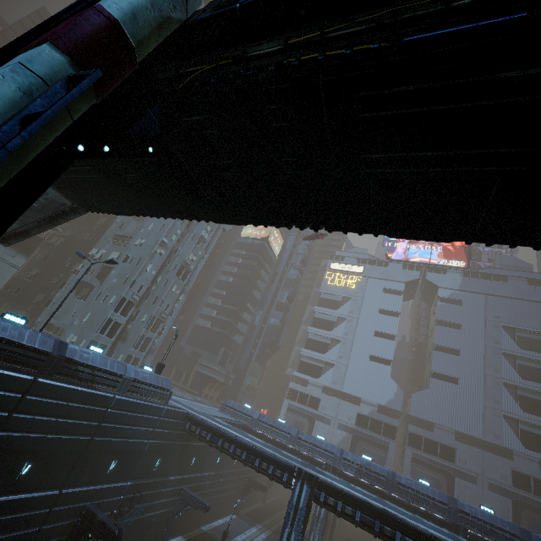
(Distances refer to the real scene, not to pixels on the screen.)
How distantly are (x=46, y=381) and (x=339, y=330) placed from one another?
61.2m

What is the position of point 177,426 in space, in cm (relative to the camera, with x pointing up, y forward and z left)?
(-1541, 2672, 914)

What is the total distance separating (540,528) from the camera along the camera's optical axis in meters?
41.9

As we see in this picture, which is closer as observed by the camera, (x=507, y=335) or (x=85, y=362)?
(x=85, y=362)

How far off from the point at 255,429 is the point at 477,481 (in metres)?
41.0

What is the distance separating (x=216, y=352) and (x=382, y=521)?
139ft

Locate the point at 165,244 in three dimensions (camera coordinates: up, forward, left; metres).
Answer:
(3.79, 39.75, 15.47)

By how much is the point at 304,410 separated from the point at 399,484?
31920mm

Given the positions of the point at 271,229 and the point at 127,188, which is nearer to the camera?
the point at 127,188

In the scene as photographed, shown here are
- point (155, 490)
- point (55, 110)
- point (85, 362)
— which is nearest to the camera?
point (55, 110)

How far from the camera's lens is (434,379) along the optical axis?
5634 centimetres

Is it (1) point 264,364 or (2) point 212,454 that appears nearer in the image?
(2) point 212,454

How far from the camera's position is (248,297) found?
214ft

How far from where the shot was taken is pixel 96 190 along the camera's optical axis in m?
11.2

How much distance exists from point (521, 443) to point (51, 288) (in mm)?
81995

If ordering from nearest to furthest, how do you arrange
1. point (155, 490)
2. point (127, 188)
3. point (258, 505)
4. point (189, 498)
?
point (127, 188)
point (155, 490)
point (189, 498)
point (258, 505)

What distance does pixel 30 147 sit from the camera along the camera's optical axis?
3.46m

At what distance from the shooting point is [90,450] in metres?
19.1

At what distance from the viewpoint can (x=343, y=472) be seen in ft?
108

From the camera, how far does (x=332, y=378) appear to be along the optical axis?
62750mm

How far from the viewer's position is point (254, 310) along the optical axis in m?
69.1

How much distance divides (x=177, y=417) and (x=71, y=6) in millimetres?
29437

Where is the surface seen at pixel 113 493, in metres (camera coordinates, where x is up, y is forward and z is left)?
(-17.43, 21.17, 12.27)
